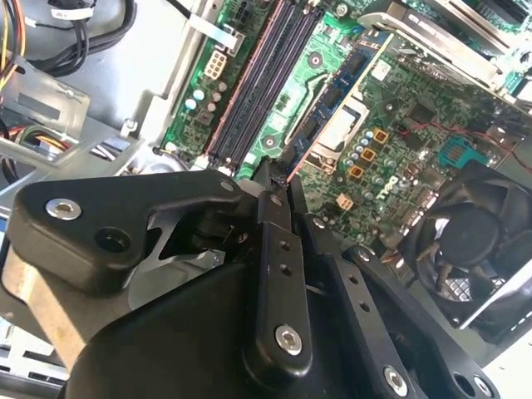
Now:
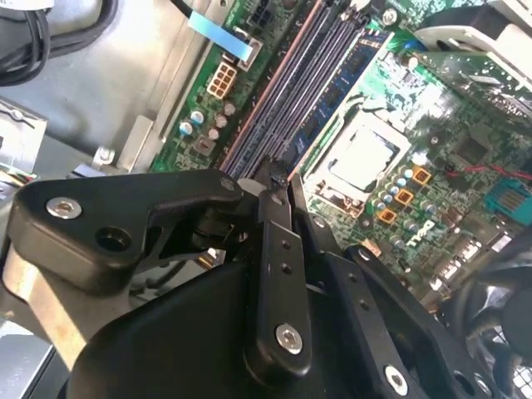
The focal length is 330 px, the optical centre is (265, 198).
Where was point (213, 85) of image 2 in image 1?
[209, 68]
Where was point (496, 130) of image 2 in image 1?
[440, 97]
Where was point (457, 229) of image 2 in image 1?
[415, 181]
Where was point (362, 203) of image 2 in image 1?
[334, 161]
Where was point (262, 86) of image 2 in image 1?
[246, 68]
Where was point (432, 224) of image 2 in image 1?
[396, 179]
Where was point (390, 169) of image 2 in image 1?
[354, 131]
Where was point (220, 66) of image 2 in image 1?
[214, 53]
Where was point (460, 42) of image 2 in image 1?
[385, 24]
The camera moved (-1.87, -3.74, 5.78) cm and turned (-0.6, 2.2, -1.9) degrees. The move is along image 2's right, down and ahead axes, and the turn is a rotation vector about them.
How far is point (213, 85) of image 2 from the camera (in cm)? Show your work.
Same point in image 1: (209, 68)
Lens distortion: small
Without the rotation = (209, 68) rotated by (0.6, -2.2, 1.9) degrees = (200, 61)
Disparity in y = 61 - 85 = -24 px
Pixels from centre = 61 - 198 = -137 px
Depth = (focal length · move down - pixels from centre · move ahead) / disparity = (330 · (-3.74) - (-137) · 5.78) / (-24) = (-1234.2 - (-791.86)) / (-24) = -442.34 / (-24) = 18.4 cm
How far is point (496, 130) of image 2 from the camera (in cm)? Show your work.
Same point in image 1: (440, 97)
Lens distortion: small
Without the rotation = (440, 97) rotated by (0.6, -2.2, 1.9) degrees = (428, 101)
Disparity in x = 428 - 496 = -68 px
Pixels from centre = 428 - 265 = 163 px
Depth = (focal length · move right - pixels from centre · move ahead) / disparity = (330 · (-1.87) - 163 · 5.78) / (-68) = (-617.1 - 942.14) / (-68) = -1559.24 / (-68) = 22.9 cm
